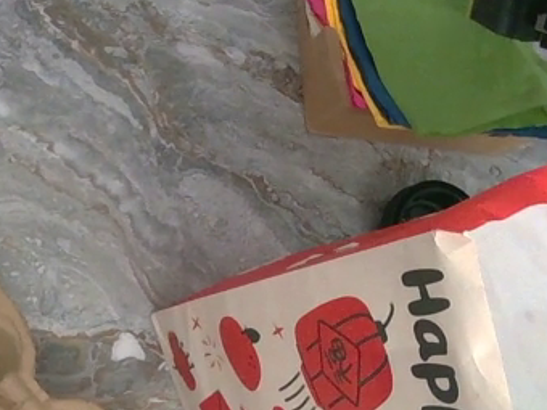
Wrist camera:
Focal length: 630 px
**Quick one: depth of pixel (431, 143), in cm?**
55.3

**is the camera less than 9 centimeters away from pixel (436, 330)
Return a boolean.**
false

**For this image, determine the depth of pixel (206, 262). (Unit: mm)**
431

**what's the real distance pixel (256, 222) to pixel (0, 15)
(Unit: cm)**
22.2

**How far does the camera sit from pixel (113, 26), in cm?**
44.3

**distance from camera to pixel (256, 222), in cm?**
45.7

